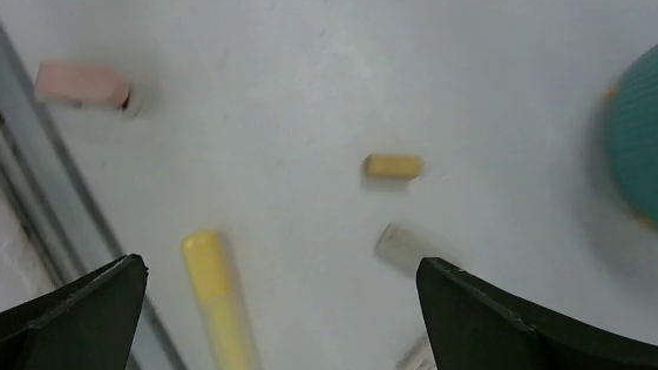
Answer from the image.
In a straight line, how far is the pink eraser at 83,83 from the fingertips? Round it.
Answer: 0.21 meters.
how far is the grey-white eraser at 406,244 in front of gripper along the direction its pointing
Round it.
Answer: 0.10 meters.
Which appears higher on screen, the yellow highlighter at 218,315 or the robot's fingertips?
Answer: The robot's fingertips.
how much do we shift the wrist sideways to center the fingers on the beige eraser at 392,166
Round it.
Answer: 0.07 meters right.
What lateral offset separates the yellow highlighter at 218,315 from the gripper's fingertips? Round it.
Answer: 0.04 meters left.
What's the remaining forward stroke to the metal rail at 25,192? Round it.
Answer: 0.13 meters.
